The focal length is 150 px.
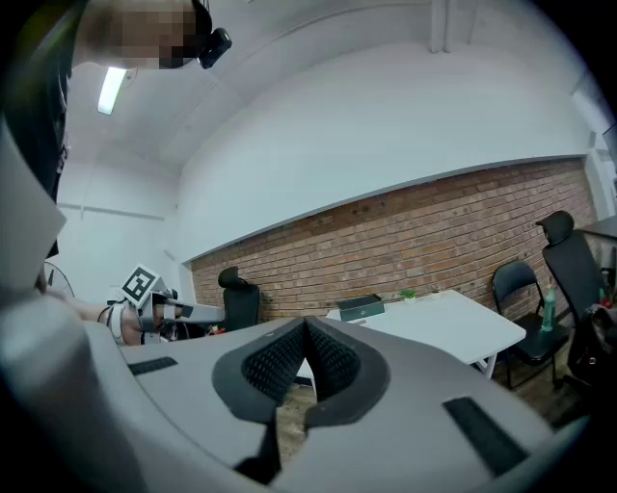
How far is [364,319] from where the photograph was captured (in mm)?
734

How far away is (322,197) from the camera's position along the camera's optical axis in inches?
36.71

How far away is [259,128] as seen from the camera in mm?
1204

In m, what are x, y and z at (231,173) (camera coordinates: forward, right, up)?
(1.319, -0.798, 0.737)

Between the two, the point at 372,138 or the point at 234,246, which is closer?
the point at 372,138

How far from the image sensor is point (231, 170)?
51.96 inches

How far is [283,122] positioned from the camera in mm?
1090

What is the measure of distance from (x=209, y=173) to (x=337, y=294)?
1985 mm

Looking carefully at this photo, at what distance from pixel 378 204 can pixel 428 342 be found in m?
0.838

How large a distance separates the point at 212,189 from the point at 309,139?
4.059 feet

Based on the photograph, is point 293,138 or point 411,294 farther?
point 293,138

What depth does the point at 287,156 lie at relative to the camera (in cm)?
105.2

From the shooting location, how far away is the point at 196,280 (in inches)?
73.76

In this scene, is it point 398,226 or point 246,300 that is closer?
point 398,226

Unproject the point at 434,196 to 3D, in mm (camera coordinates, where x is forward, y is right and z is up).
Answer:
(773, 841, 322)

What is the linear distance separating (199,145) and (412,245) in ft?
9.579

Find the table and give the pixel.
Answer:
(453, 324)

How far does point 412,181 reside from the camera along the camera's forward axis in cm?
72.8
